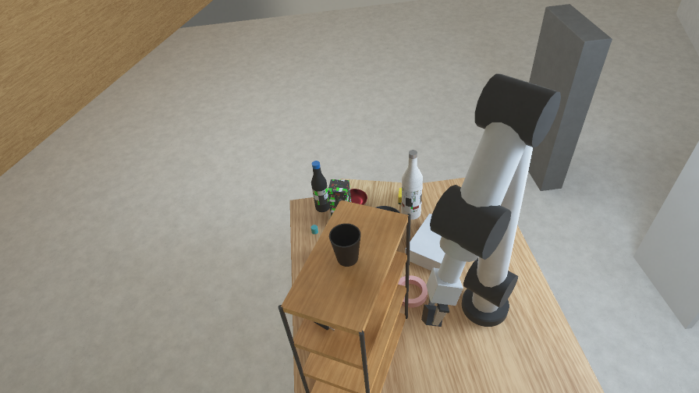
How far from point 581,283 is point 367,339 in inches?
77.59

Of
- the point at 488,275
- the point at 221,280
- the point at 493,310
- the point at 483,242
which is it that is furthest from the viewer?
the point at 221,280

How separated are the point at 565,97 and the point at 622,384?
1530mm

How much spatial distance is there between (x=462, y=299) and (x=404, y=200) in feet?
1.41

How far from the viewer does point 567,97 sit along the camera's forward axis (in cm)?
261.5

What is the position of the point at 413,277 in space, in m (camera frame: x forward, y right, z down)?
(1.546, 0.215, 0.275)

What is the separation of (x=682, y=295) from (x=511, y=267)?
1.38m

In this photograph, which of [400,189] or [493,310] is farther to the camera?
[400,189]

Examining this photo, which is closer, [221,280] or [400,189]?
[400,189]

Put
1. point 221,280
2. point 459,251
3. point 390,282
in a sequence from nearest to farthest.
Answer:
1. point 459,251
2. point 390,282
3. point 221,280

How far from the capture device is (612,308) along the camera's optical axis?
244.9 centimetres

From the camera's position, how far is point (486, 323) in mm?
1408

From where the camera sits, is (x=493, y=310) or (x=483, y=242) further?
(x=493, y=310)

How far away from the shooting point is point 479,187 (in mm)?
874

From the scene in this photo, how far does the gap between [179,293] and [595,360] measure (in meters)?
2.29

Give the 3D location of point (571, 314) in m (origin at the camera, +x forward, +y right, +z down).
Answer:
(2.440, 1.184, 0.630)

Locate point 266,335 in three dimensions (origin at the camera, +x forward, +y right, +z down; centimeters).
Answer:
(248.1, -45.1, 75.5)

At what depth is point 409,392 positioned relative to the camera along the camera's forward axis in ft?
4.25

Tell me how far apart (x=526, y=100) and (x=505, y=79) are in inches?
2.72

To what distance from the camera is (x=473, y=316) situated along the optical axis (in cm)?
141.6

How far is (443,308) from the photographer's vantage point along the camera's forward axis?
98.6cm

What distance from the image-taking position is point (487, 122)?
883 mm

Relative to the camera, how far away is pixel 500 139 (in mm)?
858
